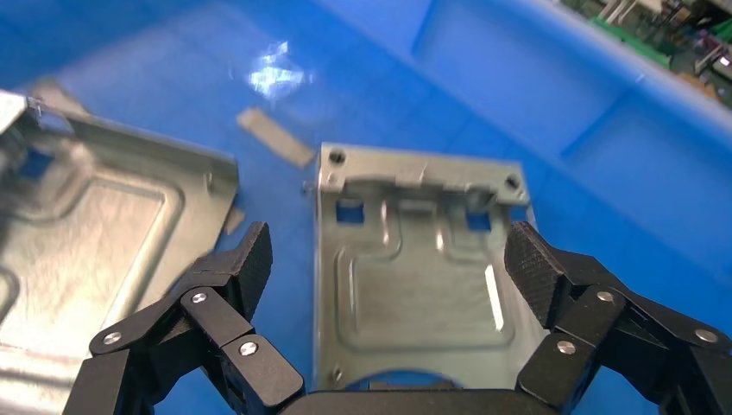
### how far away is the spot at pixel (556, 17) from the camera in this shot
Roughly 10.2 inches

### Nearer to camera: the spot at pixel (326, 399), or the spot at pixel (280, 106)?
The spot at pixel (326, 399)

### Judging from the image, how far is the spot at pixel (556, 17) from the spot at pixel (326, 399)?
Roughly 11.4 inches

